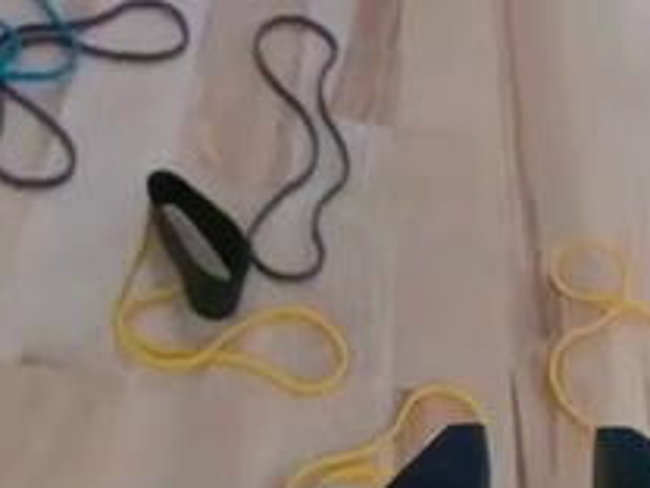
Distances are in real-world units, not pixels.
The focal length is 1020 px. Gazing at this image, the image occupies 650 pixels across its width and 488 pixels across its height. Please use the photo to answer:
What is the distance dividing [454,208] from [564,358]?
0.078 m

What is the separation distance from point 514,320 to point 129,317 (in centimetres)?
14.0

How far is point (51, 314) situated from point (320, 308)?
8.9 centimetres

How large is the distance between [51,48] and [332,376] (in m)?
0.177

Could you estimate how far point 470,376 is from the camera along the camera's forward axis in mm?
360

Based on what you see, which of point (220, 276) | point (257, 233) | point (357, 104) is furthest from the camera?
point (357, 104)

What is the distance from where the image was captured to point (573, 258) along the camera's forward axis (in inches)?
16.08

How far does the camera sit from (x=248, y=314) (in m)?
0.358

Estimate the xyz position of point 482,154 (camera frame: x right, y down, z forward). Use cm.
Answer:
(6.9, -3.8, 43.7)

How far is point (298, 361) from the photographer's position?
35.0 centimetres

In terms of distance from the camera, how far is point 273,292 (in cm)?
36.6

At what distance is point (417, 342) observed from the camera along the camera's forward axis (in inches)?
14.36

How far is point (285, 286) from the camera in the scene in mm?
369

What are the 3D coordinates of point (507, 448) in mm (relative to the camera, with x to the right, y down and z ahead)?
(63, 71, 344)

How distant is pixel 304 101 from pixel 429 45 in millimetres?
79

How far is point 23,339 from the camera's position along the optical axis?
1.095 feet

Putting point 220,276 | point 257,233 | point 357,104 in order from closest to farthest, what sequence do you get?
point 220,276, point 257,233, point 357,104

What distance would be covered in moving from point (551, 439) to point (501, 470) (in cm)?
2.4

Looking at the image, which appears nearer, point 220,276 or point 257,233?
point 220,276

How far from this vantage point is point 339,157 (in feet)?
1.367

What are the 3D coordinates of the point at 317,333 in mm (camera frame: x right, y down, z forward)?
(-2, 32, 359)
